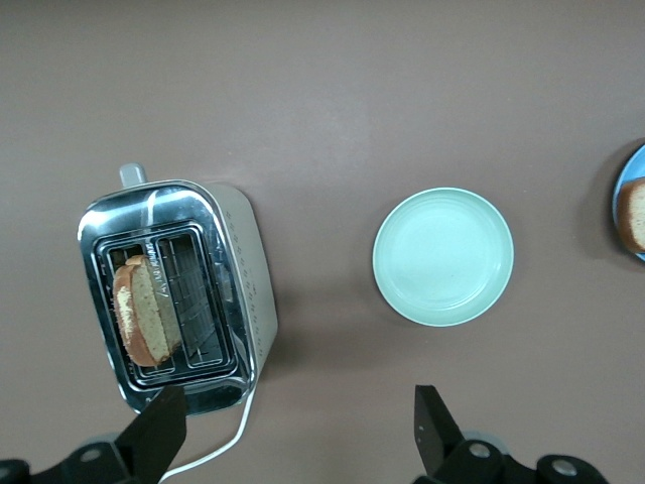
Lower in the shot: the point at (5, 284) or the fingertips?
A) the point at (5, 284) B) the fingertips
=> B) the fingertips
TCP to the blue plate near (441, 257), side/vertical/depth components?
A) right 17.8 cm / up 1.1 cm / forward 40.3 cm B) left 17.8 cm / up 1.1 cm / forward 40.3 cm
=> A) right 17.8 cm / up 1.1 cm / forward 40.3 cm
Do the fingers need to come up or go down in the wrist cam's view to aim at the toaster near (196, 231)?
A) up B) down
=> A) up
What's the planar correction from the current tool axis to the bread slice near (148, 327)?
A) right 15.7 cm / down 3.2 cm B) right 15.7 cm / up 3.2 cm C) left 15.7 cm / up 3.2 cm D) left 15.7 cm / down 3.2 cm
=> D) left 15.7 cm / down 3.2 cm
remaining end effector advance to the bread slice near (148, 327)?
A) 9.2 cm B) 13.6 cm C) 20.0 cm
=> C) 20.0 cm
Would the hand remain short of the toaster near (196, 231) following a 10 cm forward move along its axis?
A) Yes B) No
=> A) Yes
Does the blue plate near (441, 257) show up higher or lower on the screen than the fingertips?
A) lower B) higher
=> B) higher
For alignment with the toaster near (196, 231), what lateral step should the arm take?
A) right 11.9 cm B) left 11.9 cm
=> B) left 11.9 cm
